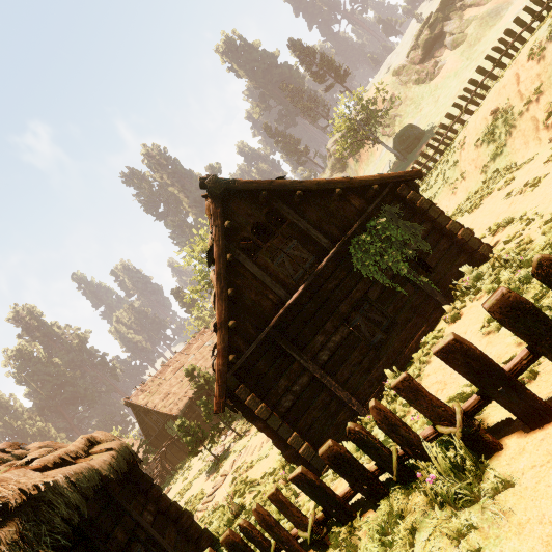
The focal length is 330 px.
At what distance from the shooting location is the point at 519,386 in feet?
10.4

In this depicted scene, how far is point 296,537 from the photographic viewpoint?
462cm

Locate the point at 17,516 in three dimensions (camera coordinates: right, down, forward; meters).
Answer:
(-3.16, 2.92, 3.90)

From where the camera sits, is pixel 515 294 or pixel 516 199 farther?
pixel 516 199

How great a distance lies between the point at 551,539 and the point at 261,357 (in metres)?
7.23

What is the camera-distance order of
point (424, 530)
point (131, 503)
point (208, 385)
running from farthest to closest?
point (208, 385)
point (131, 503)
point (424, 530)

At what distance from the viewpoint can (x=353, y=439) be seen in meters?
3.83

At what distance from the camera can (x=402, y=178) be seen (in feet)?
34.3

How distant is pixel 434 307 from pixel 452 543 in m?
7.90

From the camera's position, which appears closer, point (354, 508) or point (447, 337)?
point (447, 337)

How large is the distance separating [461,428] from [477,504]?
62 cm

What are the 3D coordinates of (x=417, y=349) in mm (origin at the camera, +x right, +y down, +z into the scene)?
(4022, 2080, 9665)

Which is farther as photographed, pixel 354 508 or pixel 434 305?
pixel 434 305

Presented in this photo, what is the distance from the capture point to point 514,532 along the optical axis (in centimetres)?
260

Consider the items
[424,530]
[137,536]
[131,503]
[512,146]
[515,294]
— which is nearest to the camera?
[515,294]

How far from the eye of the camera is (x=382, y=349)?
957 cm

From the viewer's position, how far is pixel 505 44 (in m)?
16.9

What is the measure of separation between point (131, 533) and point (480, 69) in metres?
24.4

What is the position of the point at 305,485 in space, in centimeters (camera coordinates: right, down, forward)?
(37, 263, 420)

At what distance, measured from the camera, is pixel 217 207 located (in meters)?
9.76

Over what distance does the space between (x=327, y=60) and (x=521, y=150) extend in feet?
170

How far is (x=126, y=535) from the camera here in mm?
6357

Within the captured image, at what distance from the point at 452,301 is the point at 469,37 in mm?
46990
